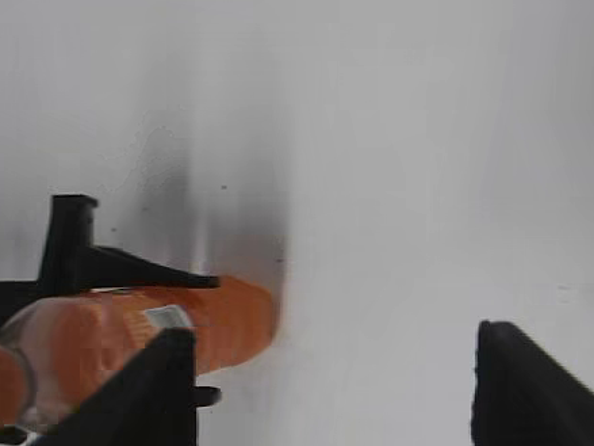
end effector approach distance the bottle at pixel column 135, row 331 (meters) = 0.152
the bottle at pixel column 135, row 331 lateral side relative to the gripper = left
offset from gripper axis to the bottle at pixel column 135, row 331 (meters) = left 0.085, then down 0.085
